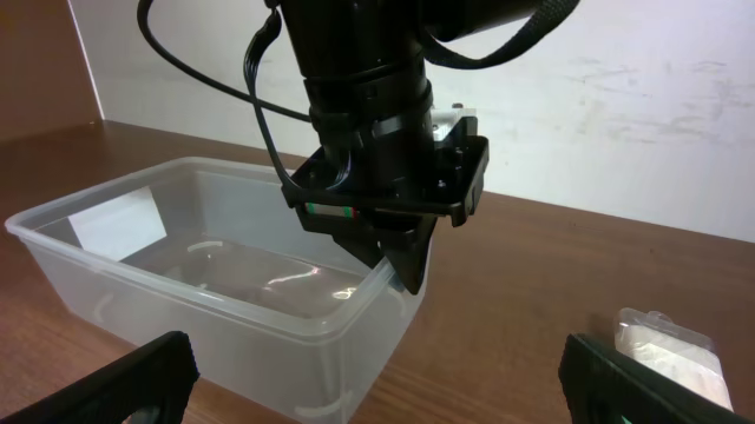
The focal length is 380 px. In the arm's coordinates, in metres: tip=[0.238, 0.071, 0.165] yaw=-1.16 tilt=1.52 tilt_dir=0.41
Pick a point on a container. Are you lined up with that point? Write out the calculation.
Container: at (174, 249)
Going straight down, the gripper lands: below the picture
Offset right in the picture ≈ -0.222 m
Offset up in the picture ≈ 0.294 m
Picture right, in the arm's axes = (cos(yaw), sin(yaw)) = (cos(-1.16), sin(-1.16)) = (0.399, -0.917)
Picture up, in the arm's axes = (-sin(yaw), cos(yaw)) = (0.917, 0.399)
Move = offset right × picture right + offset up × picture up = -0.222 × (0.399, -0.917) + 0.294 × (0.917, 0.399) = (0.181, 0.321) m
Target = tip + move = (0.238, 0.071) + (0.181, 0.321) = (0.419, 0.392) m
Distance to move = √(0.181² + 0.321²) = 0.369 m
Lined up (within 0.02 m)? 0.369 ≥ 0.02, so no
